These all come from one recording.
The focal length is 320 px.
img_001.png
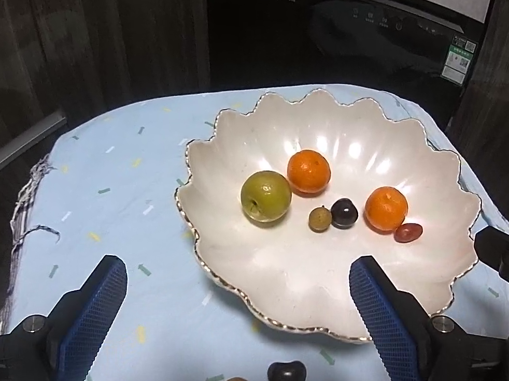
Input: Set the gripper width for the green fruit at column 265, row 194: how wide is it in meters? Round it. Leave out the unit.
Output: 0.05
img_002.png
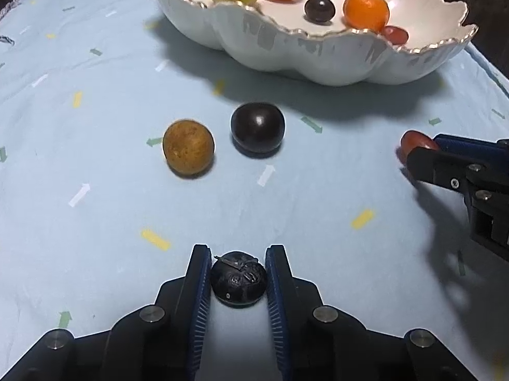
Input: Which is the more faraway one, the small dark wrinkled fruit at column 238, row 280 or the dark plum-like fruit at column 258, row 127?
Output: dark plum-like fruit
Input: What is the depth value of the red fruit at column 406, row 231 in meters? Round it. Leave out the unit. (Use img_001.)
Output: 0.27
